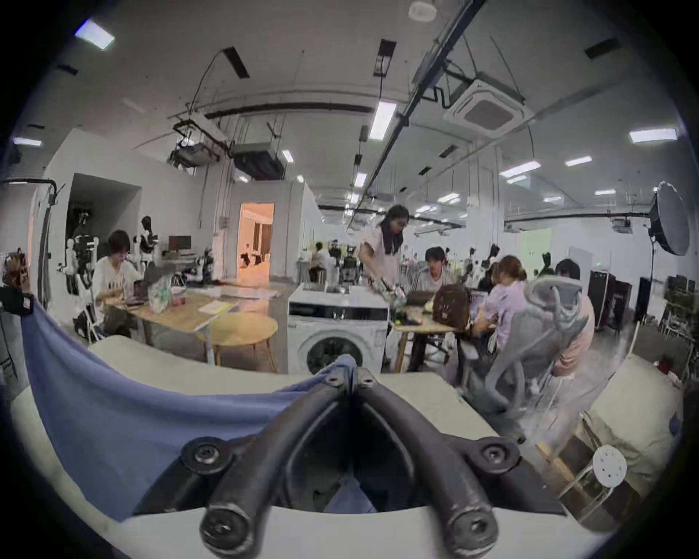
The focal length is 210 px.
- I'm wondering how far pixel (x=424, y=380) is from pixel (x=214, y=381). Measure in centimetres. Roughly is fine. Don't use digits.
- ninety-seven centimetres
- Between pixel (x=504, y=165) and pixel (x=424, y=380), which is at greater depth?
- pixel (x=504, y=165)
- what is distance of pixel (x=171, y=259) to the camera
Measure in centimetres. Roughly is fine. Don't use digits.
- three hundred forty-one centimetres
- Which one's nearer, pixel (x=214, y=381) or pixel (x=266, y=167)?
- pixel (x=214, y=381)
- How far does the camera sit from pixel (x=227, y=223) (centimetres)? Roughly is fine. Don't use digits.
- five hundred forty centimetres
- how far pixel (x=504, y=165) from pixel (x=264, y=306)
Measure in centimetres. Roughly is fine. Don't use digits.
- seven hundred fifty-seven centimetres
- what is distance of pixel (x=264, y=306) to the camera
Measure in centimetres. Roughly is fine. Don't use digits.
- three hundred fifty-nine centimetres
